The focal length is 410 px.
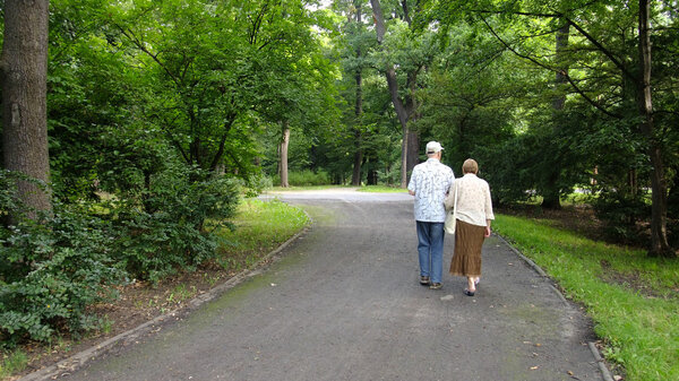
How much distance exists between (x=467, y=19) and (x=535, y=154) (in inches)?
261

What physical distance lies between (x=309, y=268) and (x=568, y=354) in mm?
4196

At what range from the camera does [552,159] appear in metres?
13.0

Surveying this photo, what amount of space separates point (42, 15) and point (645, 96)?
10972 millimetres

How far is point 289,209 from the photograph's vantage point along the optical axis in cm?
1505

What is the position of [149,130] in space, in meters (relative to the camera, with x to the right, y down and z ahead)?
(-2.92, -0.92, 6.37)

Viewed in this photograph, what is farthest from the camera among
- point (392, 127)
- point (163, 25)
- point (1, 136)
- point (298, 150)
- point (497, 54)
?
point (298, 150)

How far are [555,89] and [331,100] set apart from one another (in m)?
6.35

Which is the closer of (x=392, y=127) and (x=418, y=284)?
(x=418, y=284)

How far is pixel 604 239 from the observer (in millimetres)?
12016

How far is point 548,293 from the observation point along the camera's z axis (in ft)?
18.6

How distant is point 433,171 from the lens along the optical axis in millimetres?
5852

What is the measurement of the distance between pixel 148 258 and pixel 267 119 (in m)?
3.74

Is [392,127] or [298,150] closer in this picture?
[392,127]

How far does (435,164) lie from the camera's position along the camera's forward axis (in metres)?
5.87

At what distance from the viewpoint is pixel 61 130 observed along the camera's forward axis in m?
6.42

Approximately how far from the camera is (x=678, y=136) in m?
8.49

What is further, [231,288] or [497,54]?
[497,54]

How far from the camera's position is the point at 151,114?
7383mm

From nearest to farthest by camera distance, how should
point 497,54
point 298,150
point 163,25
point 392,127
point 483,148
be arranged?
point 163,25, point 497,54, point 483,148, point 392,127, point 298,150

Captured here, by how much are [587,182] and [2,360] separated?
1411 centimetres

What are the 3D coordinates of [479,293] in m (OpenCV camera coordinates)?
(1.91, 1.41, 5.65)

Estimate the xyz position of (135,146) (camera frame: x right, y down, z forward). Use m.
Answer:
(-3.06, -0.66, 6.20)
